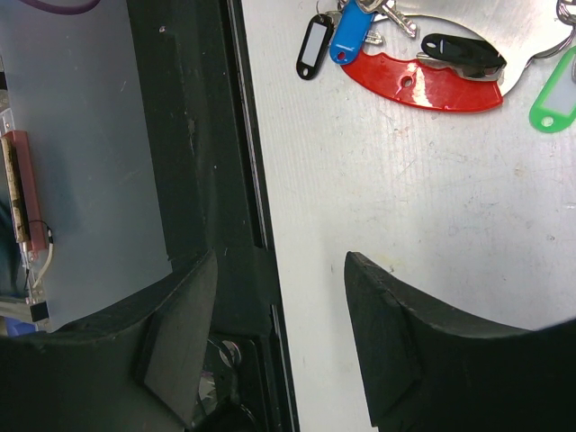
Query: A hand sweeping in sideways from the right side of the frame would come level with which one first, the glossy red handle or the black tag seen at (320,29)?
Result: the glossy red handle
Query: If the black tag seen at (320,29) got shoved toward the glossy red handle, would it move to the right from the camera's view?
Result: yes
